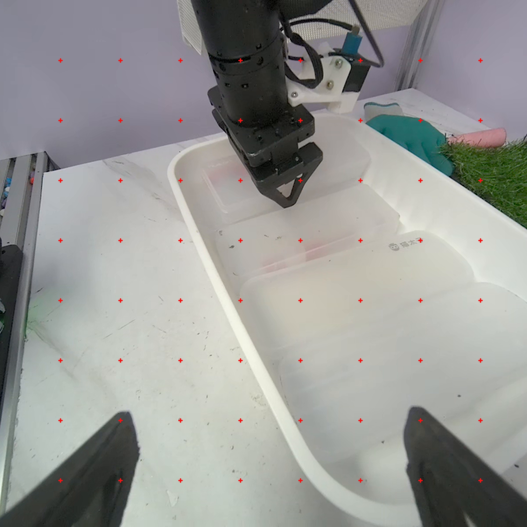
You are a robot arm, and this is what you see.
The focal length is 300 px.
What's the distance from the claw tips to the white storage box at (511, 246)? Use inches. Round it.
Approximately 11 in
